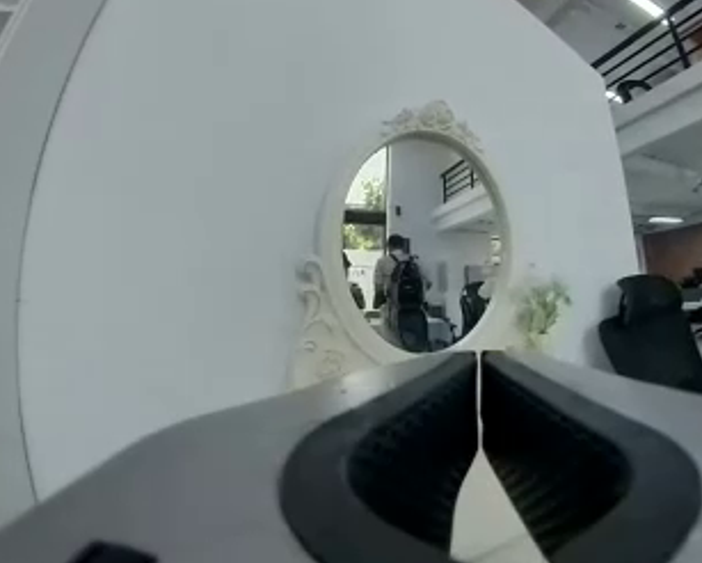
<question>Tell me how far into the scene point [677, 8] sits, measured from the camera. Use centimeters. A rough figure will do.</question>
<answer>161 centimeters</answer>
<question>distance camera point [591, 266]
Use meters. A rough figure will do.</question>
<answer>0.98 meters</answer>
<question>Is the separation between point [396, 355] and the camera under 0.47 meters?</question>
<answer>No</answer>
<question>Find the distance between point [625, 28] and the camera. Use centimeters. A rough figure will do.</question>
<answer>315 centimeters</answer>
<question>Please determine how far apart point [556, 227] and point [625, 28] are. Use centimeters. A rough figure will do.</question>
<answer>548 centimeters</answer>
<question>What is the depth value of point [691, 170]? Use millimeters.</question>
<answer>3013 millimeters</answer>
